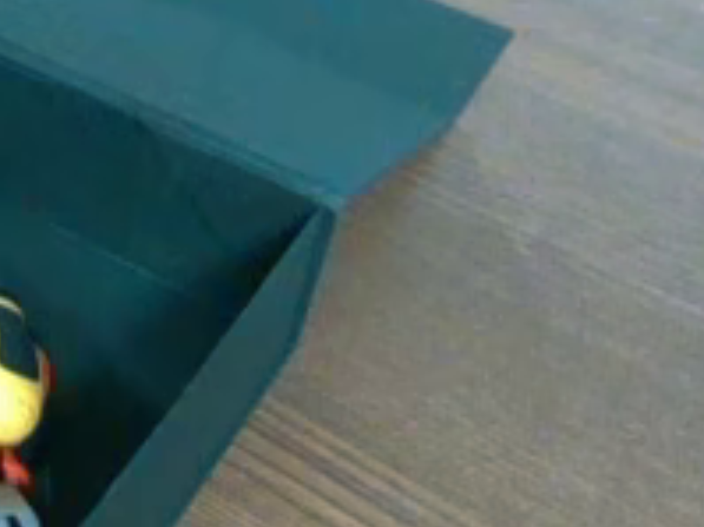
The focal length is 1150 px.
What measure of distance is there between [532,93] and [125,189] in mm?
238

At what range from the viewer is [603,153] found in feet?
1.92

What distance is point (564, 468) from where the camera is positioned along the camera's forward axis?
45.9 cm

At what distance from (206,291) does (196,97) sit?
7.7 cm

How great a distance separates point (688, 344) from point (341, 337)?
14.4cm

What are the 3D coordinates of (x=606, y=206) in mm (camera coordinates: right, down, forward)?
(109, -23, 560)

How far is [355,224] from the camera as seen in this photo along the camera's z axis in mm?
522

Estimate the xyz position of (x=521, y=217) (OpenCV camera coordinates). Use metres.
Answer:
(0.071, -0.019, 0.546)

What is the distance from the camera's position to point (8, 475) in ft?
1.23

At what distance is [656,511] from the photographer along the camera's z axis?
1.495ft

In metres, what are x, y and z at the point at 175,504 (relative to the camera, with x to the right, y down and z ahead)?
(-0.061, 0.083, 0.392)

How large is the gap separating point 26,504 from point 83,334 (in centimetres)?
9.4

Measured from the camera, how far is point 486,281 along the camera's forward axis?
515 mm

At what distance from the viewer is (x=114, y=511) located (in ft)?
1.06

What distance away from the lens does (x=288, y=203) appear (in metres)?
0.42

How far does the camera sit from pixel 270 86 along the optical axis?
0.52 m

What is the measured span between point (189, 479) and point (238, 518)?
3.0 centimetres
